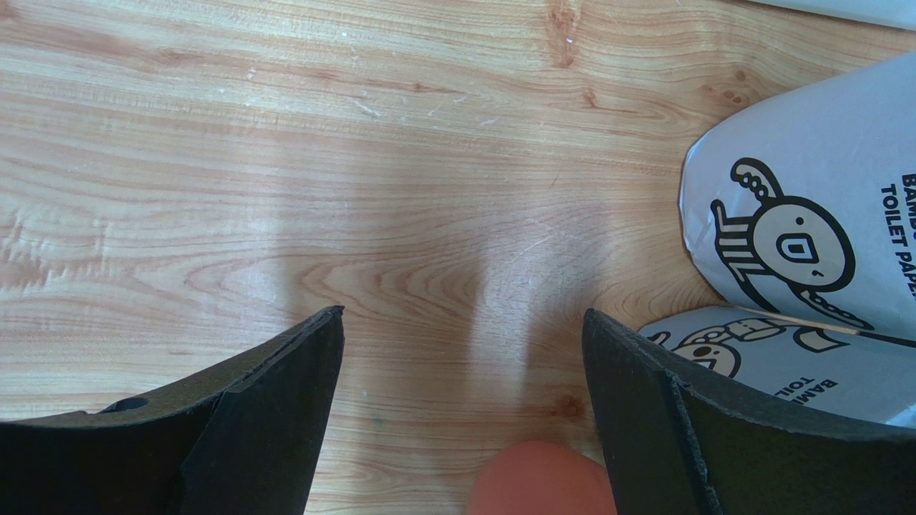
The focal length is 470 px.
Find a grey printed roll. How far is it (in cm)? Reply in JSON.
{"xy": [799, 183], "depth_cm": 15.4}
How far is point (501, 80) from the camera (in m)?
0.20
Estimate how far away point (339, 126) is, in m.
0.19
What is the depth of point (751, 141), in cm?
17.9
